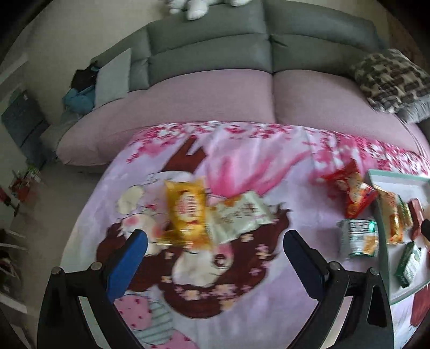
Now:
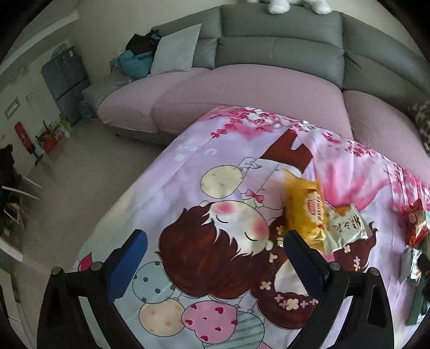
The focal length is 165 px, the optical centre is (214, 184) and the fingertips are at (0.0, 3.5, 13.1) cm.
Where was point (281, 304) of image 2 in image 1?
[181, 294]
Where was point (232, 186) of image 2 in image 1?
[134, 202]
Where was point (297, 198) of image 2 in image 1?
[171, 202]
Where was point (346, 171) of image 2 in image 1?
[247, 158]
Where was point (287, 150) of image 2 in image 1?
[182, 157]
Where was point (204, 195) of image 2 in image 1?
[118, 213]
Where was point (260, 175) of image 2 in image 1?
[155, 188]
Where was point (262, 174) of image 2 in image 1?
[157, 186]
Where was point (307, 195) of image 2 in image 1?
[178, 197]
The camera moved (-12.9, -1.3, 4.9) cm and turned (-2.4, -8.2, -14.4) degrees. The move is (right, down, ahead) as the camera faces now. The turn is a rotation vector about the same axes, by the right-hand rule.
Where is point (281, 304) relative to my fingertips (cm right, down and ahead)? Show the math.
Match in image 1: (181, 294)
Lens distortion: too large to triangulate
Depth ≈ 14.4 cm
Right of the camera ≈ 7.9 cm
Down from the camera ≈ 13.9 cm
Offset = (right, down, depth) - fingertips = (7.9, 13.9, 14.4) - (0.0, 3.5, 13.1) = (7.9, 10.4, 1.3) cm
Would closing now pinch that exact spot? no
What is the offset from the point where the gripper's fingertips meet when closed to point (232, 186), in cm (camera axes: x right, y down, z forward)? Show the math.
Match in image 1: (134, 202)
Lens distortion: too large to triangulate
Depth ≈ 24.2 cm
Right of the camera = (x - centre x) × depth / focal length = (232 - 214) × 24.2 / 165 = 2.6 cm
Down from the camera = (y - centre y) × depth / focal length = (186 - 184) × 24.2 / 165 = 0.3 cm
Offset = (right, down, depth) - fingertips = (2.6, 0.3, 24.2) - (0.0, 3.5, 13.1) = (2.6, -3.2, 11.1) cm
Would closing now pinch that exact spot? no
